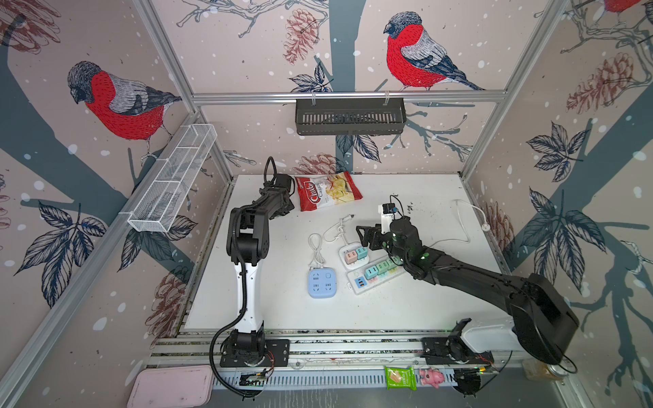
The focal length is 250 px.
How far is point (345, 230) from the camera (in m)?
1.025
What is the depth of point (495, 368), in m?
0.705
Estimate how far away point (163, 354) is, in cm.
76.4
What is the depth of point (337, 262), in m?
0.938
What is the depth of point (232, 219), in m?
0.629
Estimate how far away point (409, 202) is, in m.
1.130
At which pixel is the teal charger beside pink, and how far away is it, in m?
(361, 252), 0.886 m
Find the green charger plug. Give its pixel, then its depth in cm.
(381, 268), 84.9 cm
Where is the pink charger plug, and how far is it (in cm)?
(350, 258), 87.5 cm
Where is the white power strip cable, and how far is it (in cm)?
(485, 227), 101.7 cm
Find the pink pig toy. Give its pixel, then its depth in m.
(435, 377), 0.685 m
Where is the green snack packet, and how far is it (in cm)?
(395, 378), 69.5 cm
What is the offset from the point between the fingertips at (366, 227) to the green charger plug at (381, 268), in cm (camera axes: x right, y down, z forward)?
5.3, 14.0, 0.2
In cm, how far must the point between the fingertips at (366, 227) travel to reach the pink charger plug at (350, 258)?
12.7
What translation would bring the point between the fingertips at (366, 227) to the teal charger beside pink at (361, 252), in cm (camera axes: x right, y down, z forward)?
-1.1, 9.6, 3.9
